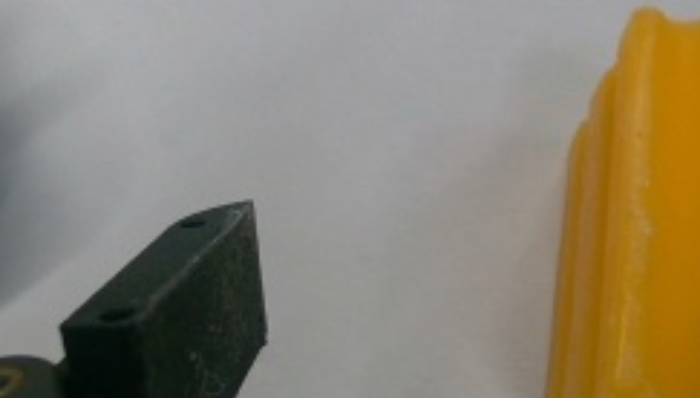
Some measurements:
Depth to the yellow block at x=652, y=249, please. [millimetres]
123 mm

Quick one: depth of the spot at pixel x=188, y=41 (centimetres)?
24.6 cm

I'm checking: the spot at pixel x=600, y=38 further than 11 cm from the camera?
yes

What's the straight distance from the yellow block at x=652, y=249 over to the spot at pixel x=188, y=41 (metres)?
0.185 m

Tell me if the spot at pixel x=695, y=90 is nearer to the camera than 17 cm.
yes

